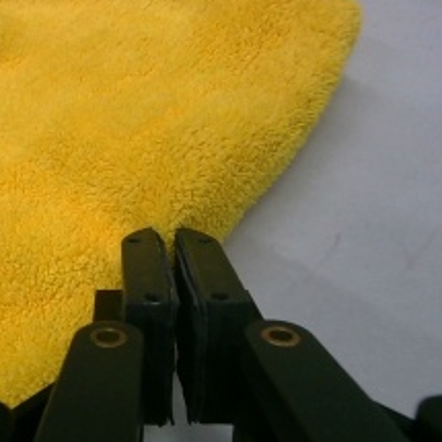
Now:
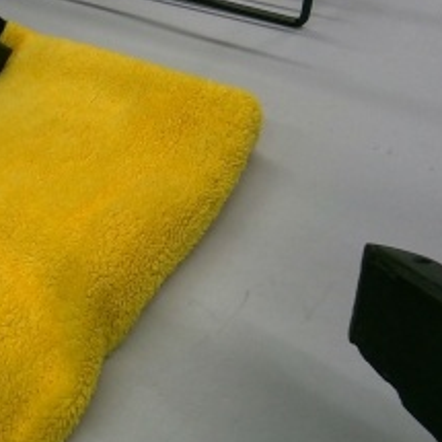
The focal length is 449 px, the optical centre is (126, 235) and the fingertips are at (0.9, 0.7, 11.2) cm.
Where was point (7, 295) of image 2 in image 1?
[73, 233]
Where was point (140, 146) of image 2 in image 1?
[211, 61]
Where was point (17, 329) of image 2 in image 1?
[95, 274]
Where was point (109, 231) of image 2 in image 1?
[191, 151]
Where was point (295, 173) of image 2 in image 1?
[387, 98]
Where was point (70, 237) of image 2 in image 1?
[141, 159]
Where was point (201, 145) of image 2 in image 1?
[289, 58]
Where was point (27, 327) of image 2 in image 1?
[107, 271]
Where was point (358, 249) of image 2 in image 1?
out of view
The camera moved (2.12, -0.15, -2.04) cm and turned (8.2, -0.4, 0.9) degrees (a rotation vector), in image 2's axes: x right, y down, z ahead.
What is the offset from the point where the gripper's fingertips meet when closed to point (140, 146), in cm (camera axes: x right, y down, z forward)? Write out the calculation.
Match in image 1: (211, 61)
Lens distortion: small
Without the rotation = (211, 61) rotated by (-8.2, 0.4, -0.9) degrees = (208, 130)
Disparity in x = 208 - 140 = 68 px
Pixels from centre = 208 - 126 = 82 px
Depth = (focal length * move right - pixels from centre * move ahead) / disparity = (449 * 2.12 - 82 * (-2.04)) / 68 = (951.88 - (-167.28)) / 68 = 1119.16 / 68 = 16.5 cm
Right of the camera = (x - centre x) * depth / focal length = (140 - 126) * 16.5 / 449 = 0.5 cm
Down from the camera = (y - centre y) * depth / focal length = (146 - 235) * 16.5 / 449 = -3.3 cm
Offset = (right, down, depth) - fingertips = (0.5, -3.3, 16.5) - (0.9, 0.7, 11.2) = (-0.4, -4.0, 5.3) cm
Would the fingertips close on that exact spot? no
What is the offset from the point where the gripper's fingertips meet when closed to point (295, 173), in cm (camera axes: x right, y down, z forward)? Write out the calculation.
Match in image 1: (387, 98)
Lens distortion: small
Without the rotation = (387, 98) rotated by (-8.2, 0.4, -0.9) degrees = (381, 161)
Disparity in x = 381 - 295 = 86 px
Pixels from centre = 381 - 126 = 255 px
Depth = (focal length * move right - pixels from centre * move ahead) / disparity = (449 * 2.12 - 255 * (-2.04)) / 86 = (951.88 - (-520.2)) / 86 = 1472.08 / 86 = 17.1 cm
Right of the camera = (x - centre x) * depth / focal length = (295 - 126) * 17.1 / 449 = 6.4 cm
Down from the camera = (y - centre y) * depth / focal length = (173 - 235) * 17.1 / 449 = -2.4 cm
Offset = (right, down, depth) - fingertips = (6.4, -2.4, 17.1) - (0.9, 0.7, 11.2) = (5.5, -3.1, 5.9) cm
Would the fingertips close on that exact spot? no
